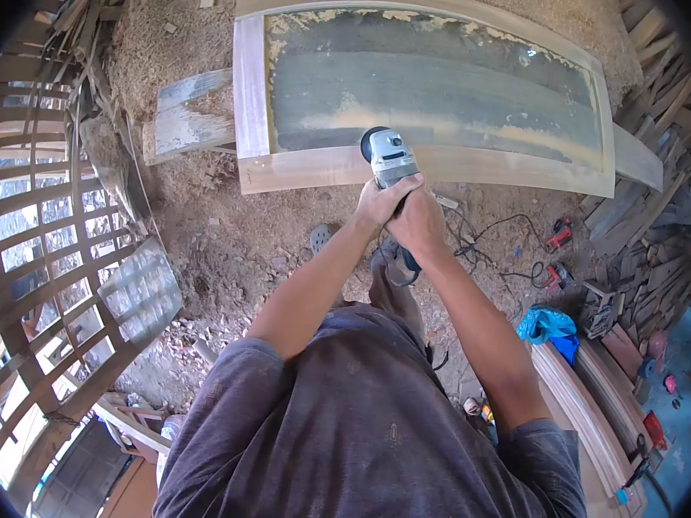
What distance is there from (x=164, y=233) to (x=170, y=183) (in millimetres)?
312

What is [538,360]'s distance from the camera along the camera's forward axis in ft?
5.007

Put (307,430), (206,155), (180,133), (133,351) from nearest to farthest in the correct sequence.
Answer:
1. (307,430)
2. (180,133)
3. (206,155)
4. (133,351)

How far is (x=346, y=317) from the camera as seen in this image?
51.9cm

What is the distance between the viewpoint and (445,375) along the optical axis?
1.650 metres

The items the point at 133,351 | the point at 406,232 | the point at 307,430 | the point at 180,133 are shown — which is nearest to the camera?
the point at 307,430

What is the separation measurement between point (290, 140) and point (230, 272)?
780 millimetres

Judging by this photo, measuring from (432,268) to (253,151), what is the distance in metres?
0.404

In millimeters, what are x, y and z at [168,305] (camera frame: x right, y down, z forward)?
(-1081, 273, 1342)

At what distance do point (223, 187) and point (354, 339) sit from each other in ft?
3.188

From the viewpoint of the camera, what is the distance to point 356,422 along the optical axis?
22.5 centimetres

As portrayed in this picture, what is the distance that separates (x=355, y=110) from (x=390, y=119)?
0.073 meters

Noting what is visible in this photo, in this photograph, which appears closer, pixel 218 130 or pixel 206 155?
pixel 218 130

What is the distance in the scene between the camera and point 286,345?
0.327 m

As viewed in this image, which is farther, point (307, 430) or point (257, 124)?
point (257, 124)

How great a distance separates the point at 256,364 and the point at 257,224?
1046 millimetres

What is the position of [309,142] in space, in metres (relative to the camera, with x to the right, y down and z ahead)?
(-0.131, -0.432, 0.909)

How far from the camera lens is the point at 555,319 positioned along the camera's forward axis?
4.307ft

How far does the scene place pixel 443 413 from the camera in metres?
0.249

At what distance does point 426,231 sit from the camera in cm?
39.3

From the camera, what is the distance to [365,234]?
419mm

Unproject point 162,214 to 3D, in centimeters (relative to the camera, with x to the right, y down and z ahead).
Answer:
(-85.1, -21.8, 101.6)
